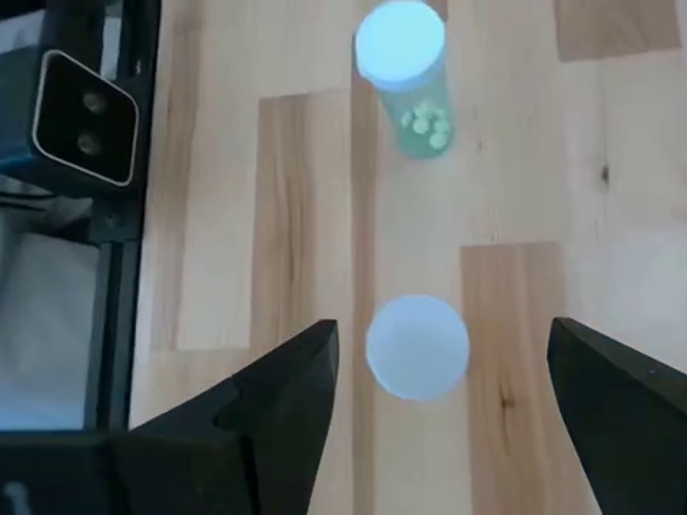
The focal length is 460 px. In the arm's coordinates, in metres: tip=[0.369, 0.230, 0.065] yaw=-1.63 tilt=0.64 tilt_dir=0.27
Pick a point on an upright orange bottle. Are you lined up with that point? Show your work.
Upright orange bottle: at (418, 345)
Going straight down, the gripper lands at: (450, 339)
Gap right in the image ≈ -0.008 m
Gap up in the image ≈ -0.001 m
Image right, in the arm's axes = (cos(yaw), sin(yaw)) = (cos(-1.63), sin(-1.63)) = (-0.059, -0.998)
Image up, in the arm's axes = (-sin(yaw), cos(yaw)) = (0.998, -0.059)
Move = gap right × image right + gap up × image up = -0.008 × (-0.059, -0.998) + (-0.001) × (0.998, -0.059) = (-0.001, 0.008) m
Goal = tip + move = (0.369, 0.230) + (-0.001, 0.008) = (0.368, 0.238) m
Distance to move = √((-0.001)² + 0.008²) = 0.008 m
Lined up (within 0.02 m)? 0.008 < 0.02, so yes
